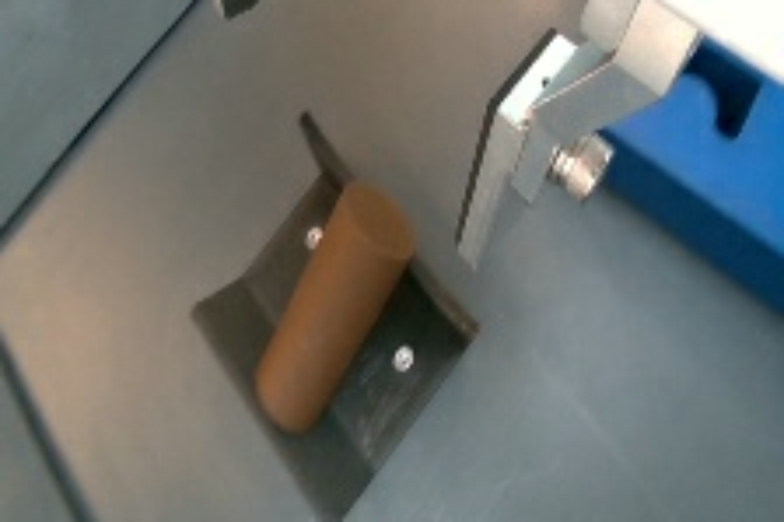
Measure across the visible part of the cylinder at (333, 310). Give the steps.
Actual size ≈ 4.0 cm
Opposite edges: (294, 291), (369, 328)
Size in pixels = √((369 - 294)² + (328 - 291)²) = 84 px
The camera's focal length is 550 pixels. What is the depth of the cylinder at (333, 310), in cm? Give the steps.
Depth = focal length × actual size / size in pixels = 550 × 4.0 / 84 = 26.2 cm
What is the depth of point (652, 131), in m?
0.28
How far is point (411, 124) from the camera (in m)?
0.35
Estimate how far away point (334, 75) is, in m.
0.37
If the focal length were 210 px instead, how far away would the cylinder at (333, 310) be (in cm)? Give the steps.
Depth = focal length × actual size / size in pixels = 210 × 4.0 / 84 = 10.0 cm
